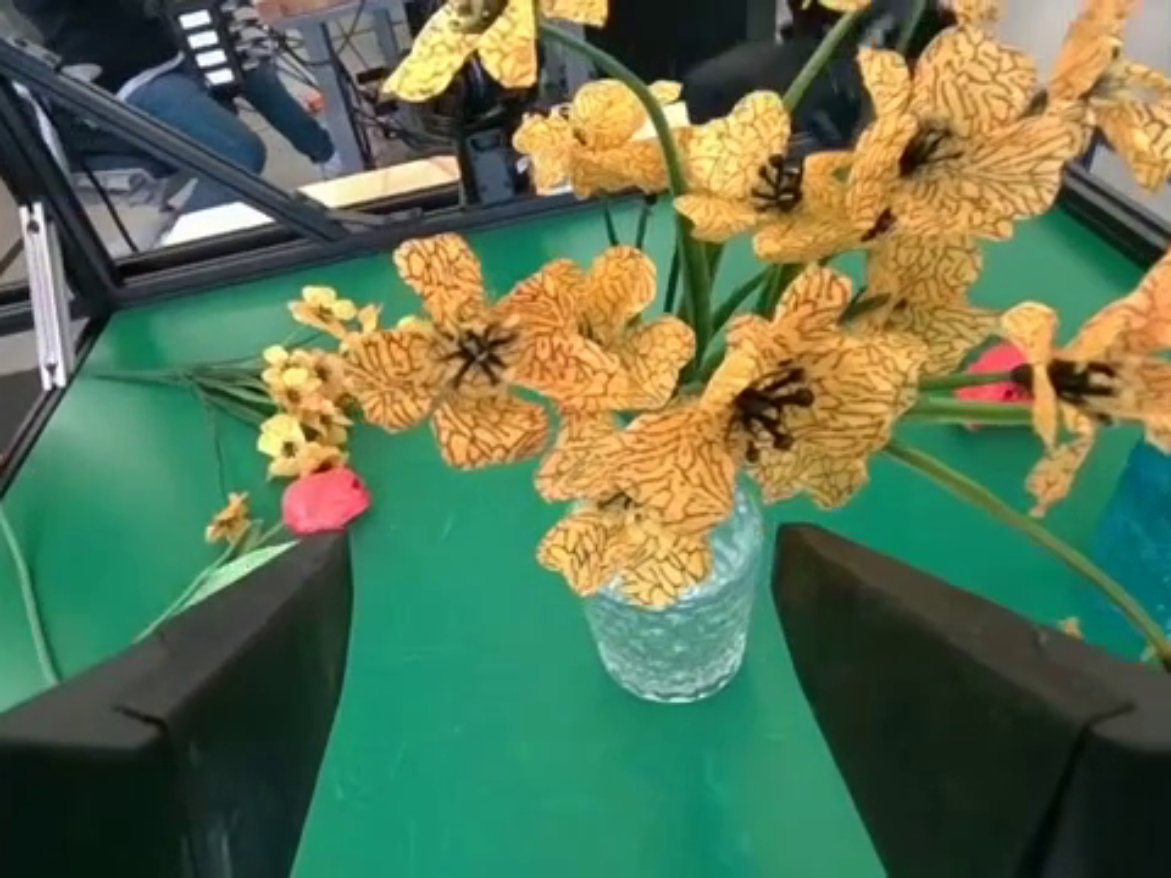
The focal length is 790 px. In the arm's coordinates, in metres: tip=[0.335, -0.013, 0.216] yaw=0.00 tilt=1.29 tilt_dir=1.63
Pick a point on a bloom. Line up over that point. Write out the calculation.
Bloom: at (1101, 381)
Spot straight below the gripper: below the image
Error right in the image ≈ 0.066 m
Error up in the image ≈ 0.000 m
Image right, in the arm's axes = (cos(yaw), sin(yaw)) = (cos(0.00), sin(0.00)) = (1.000, 0.000)
Image up, in the arm's axes = (-sin(yaw), cos(yaw)) = (0.000, 1.000)
Move = error right · image right + error up · image up = 0.066 · (1.000, 0.000) + 0.000 · (0.000, 1.000) = (0.066, 0.000) m
Goal = tip + move = (0.335, -0.013) + (0.066, 0.000) = (0.401, -0.013) m
Length of the move = √(0.066² + 0.000²) = 0.066 m
Lined up before the move (within 0.02 m)? 0.066 ≥ 0.02, so no
